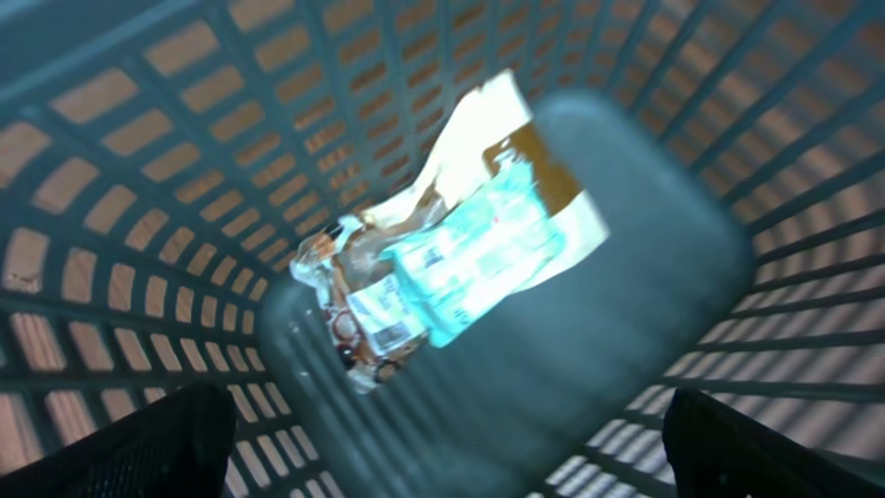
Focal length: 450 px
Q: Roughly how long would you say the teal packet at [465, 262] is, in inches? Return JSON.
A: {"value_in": 4.6}
